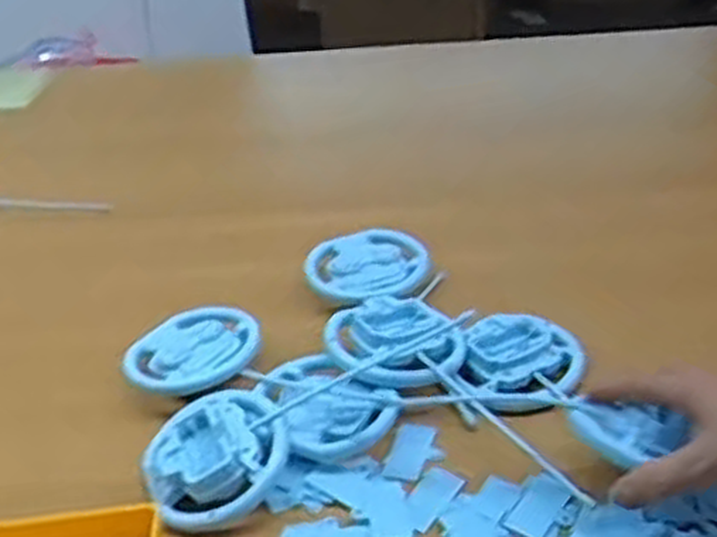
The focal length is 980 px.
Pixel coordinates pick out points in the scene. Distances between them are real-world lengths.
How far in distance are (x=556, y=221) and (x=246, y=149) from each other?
0.425 meters

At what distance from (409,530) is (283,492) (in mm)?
93

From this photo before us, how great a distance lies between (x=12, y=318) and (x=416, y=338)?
1.187 ft

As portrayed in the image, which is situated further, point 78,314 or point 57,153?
point 57,153

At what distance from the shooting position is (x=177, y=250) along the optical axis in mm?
929

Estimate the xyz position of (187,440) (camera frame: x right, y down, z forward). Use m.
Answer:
(-0.116, 0.116, 0.661)

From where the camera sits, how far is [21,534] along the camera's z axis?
1.994ft

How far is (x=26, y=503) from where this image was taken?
27.09 inches

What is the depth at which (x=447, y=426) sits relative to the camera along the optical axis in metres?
0.696

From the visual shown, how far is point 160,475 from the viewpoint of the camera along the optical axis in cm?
65.3

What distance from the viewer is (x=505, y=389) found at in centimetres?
71.9

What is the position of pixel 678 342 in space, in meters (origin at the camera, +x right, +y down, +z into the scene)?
(0.274, 0.064, 0.832)

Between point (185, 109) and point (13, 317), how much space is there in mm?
430

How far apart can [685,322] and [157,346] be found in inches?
17.34

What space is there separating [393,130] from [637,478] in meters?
0.617

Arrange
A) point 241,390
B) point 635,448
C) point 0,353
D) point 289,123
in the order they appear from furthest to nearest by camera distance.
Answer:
point 289,123
point 0,353
point 241,390
point 635,448

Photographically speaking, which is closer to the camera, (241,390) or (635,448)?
(635,448)

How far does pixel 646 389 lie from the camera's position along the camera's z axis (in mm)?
594

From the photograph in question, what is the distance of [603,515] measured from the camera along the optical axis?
61.0cm

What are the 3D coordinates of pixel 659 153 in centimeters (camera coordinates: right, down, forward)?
(37.2, -14.2, 120.2)

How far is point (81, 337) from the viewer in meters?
0.829

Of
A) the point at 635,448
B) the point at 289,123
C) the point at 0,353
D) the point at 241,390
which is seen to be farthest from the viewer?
the point at 289,123

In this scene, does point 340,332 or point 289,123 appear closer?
point 340,332
